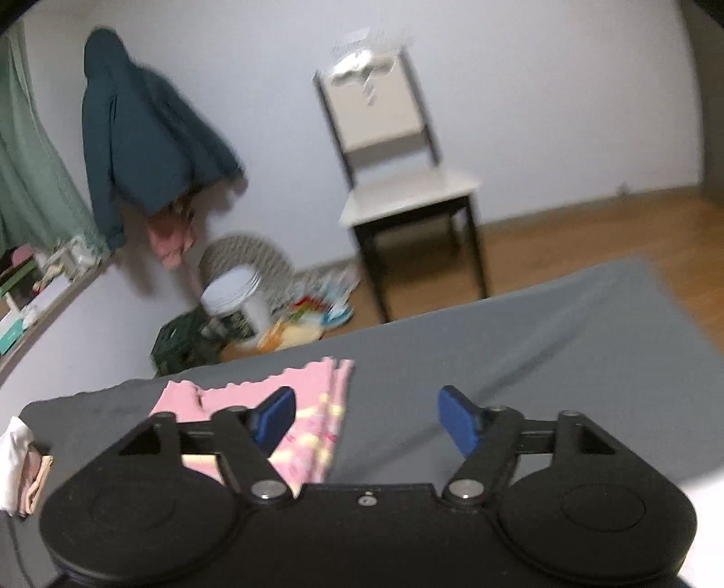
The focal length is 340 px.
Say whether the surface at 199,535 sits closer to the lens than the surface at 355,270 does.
Yes
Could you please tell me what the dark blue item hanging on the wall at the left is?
A jacket
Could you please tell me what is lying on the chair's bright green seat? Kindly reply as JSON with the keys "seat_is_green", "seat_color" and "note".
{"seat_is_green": false, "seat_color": "white", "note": "The seat is white rather than bright green, and nothing appears to be lying on it."}
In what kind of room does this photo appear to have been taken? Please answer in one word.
Bedroom
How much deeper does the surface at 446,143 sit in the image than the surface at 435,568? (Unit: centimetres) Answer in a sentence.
My estimate is 121.4 centimetres.
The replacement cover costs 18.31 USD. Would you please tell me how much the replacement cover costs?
18.31 USD
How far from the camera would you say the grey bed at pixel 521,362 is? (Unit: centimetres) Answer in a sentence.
The depth is 27.7 centimetres.
